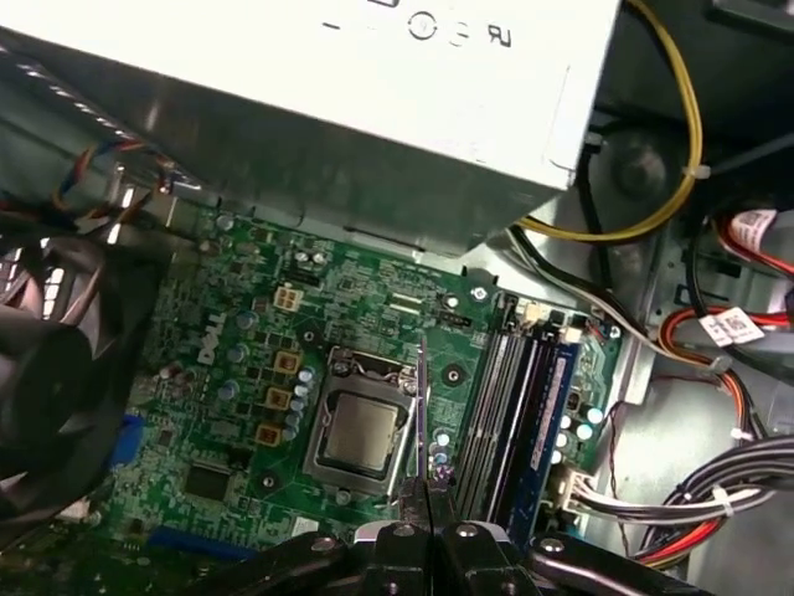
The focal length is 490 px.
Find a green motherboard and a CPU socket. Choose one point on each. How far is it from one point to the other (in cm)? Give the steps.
Green motherboard: at (274, 311), depth ≈ 24.5 cm
CPU socket: at (362, 427), depth ≈ 24.0 cm
Gap across the image ≈ 7.2 cm
Depth gap = 24.5 - 24.0 = 0.5 cm
Total distance = sqrt(gap across the image^2 + depth gap^2) = sqrt(7.2^2 + 0.5^2) = 7.2 cm
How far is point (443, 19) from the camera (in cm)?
10.7
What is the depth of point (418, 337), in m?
0.249
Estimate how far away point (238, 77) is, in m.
0.105
